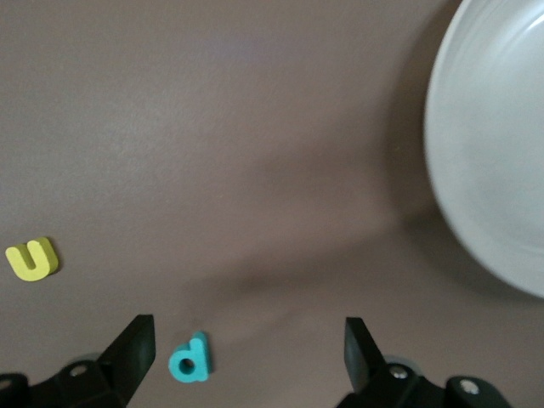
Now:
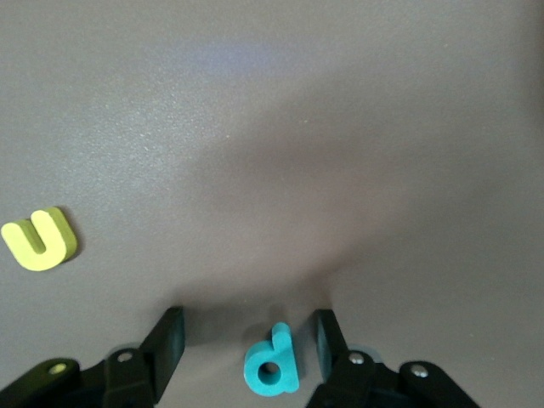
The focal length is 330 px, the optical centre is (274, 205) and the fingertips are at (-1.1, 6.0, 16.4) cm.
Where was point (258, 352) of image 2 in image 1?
[179, 351]
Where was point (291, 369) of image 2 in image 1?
[203, 364]
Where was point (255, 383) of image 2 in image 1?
[176, 373]
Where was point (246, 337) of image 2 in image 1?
[174, 340]
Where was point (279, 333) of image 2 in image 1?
[194, 339]
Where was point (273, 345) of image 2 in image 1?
[190, 346]
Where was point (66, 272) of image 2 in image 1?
[50, 283]
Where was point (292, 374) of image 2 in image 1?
[203, 368]
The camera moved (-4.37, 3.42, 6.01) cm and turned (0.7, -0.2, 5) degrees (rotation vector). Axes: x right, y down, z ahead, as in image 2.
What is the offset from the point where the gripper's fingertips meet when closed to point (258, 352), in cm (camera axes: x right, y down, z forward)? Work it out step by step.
In image 1: (179, 351)
Lens distortion: small
With the camera's turn undone = (179, 351) rotated by (-0.7, 0.2, -5) degrees = (193, 363)
Disparity in x = 193 - 258 = -65 px
Pixels from centre = 193 - 274 = -81 px
Depth = (focal length · move right - pixels from centre · move ahead) / disparity = (330 · (-4.37) - (-81) · 6.01) / (-65) = (-1442.1 - (-486.81)) / (-65) = -955.29 / (-65) = 14.7 cm
Right of the camera = (x - centre x) · depth / focal length = (258 - 274) · 14.7 / 330 = -0.7 cm
Down from the camera = (y - centre y) · depth / focal length = (352 - 205) · 14.7 / 330 = 6.5 cm
From the fingertips = (right, down, depth) - fingertips = (-0.7, 6.5, 14.7) - (-1.1, 6.0, 16.4) = (0.4, 0.5, -1.7) cm
Is that point where the fingertips would close? yes
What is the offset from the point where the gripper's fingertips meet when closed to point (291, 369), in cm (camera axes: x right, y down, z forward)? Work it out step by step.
In image 1: (203, 364)
Lens distortion: small
With the camera's turn undone = (203, 364) rotated by (-0.7, 0.2, -5) degrees = (218, 374)
Disparity in x = 218 - 291 = -73 px
Pixels from centre = 218 - 274 = -56 px
Depth = (focal length · move right - pixels from centre · move ahead) / disparity = (330 · (-4.37) - (-56) · 6.01) / (-73) = (-1442.1 - (-336.56)) / (-73) = -1105.54 / (-73) = 15.1 cm
Right of the camera = (x - centre x) · depth / focal length = (291 - 274) · 15.1 / 330 = 0.8 cm
Down from the camera = (y - centre y) · depth / focal length = (369 - 205) · 15.1 / 330 = 7.5 cm
From the fingertips = (right, down, depth) - fingertips = (0.8, 7.5, 15.1) - (-1.1, 6.0, 16.4) = (1.9, 1.5, -1.3) cm
Is that point where the fingertips would close? maybe
